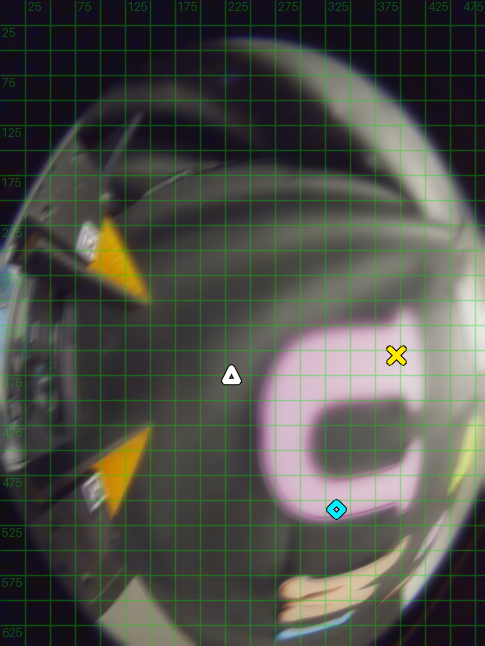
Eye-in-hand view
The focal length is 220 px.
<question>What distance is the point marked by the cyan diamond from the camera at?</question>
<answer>0.182 m</answer>
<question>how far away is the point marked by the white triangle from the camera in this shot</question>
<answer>0.256 m</answer>
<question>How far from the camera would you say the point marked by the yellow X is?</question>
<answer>0.222 m</answer>
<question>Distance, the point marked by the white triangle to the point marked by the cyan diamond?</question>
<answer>0.244 m</answer>
